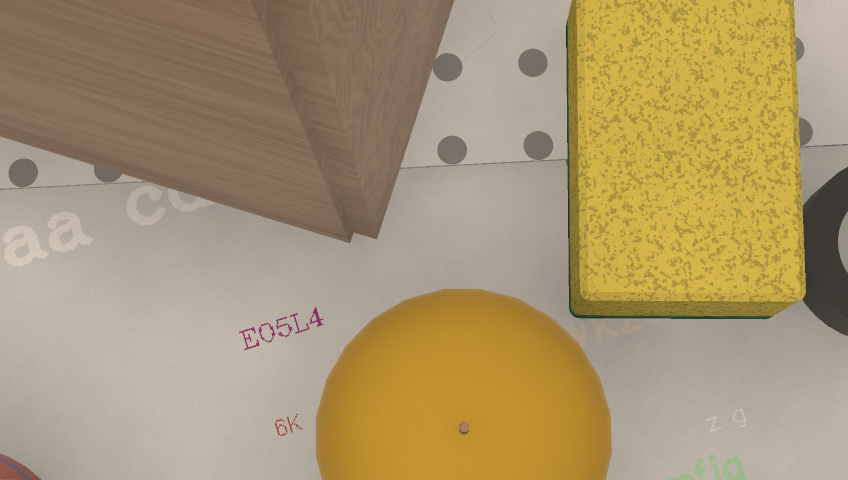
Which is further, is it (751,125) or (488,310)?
(751,125)

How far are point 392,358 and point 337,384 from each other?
0.75 inches

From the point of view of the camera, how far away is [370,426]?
345 mm

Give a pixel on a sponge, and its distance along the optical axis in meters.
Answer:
(683,159), 0.381 meters

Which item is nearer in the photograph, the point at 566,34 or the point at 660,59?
the point at 660,59

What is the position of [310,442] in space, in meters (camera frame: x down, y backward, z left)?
(0.059, -0.411, 0.033)

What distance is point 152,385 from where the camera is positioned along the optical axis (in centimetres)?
41.5

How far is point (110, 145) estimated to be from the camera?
38.3 cm

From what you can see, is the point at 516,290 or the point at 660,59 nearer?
the point at 660,59

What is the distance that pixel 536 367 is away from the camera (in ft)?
1.140

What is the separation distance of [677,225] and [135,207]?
16.2 cm

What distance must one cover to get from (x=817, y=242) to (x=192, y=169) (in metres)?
0.176

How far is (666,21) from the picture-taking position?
1.274 ft

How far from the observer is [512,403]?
1.121 ft

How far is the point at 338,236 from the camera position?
41.4 centimetres

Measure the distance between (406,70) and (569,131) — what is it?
0.219 ft

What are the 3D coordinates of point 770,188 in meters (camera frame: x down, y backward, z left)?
(-0.014, -0.379, -0.093)

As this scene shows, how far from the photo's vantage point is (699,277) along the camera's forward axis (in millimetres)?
375
